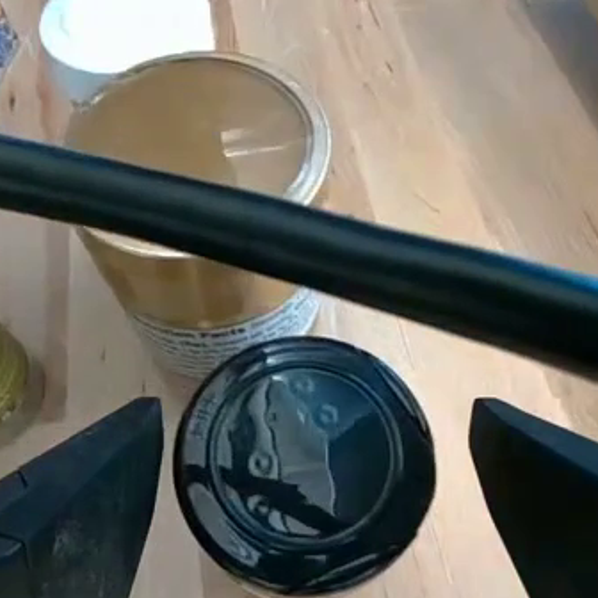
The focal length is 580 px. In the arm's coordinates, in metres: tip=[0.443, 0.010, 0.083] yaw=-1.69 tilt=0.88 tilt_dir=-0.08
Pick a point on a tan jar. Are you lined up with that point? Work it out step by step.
Tan jar: pixel (166, 132)
Going straight down, the gripper lands at: (320, 422)
Offset right in the picture ≈ -0.031 m
Offset up in the picture ≈ 0.059 m
Picture right, in the arm's axes = (cos(yaw), sin(yaw)) = (cos(-1.69), sin(-1.69)) = (-0.119, -0.993)
Picture up, in the arm's axes = (-sin(yaw), cos(yaw)) = (0.993, -0.119)
Move = offset right * picture right + offset up * picture up = -0.031 * (-0.119, -0.993) + 0.059 * (0.993, -0.119) = (0.062, 0.024) m
New position = tip + move = (0.443, 0.010) + (0.062, 0.024) = (0.505, 0.034) m
Length of the move = sqrt(0.062^2 + 0.024^2) = 0.066 m
Lined up (within 0.02 m)? 0.066 >= 0.02, so no
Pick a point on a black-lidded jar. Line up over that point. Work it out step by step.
Black-lidded jar: pixel (305, 458)
Going straight down, the gripper lands at: (320, 422)
Offset right in the picture ≈ -0.003 m
Offset up in the picture ≈ -0.010 m
Picture right, in the arm's axes = (cos(yaw), sin(yaw)) = (cos(-1.69), sin(-1.69)) = (-0.119, -0.993)
Picture up, in the arm's axes = (-sin(yaw), cos(yaw)) = (0.993, -0.119)
Move = offset right * picture right + offset up * picture up = -0.003 * (-0.119, -0.993) + (-0.010) * (0.993, -0.119) = (-0.010, 0.004) m
New position = tip + move = (0.443, 0.010) + (-0.010, 0.004) = (0.433, 0.014) m
Length of the move = sqrt((-0.010)^2 + 0.004^2) = 0.011 m
Lined up before the move (within 0.02 m)? 0.011 < 0.02, so yes
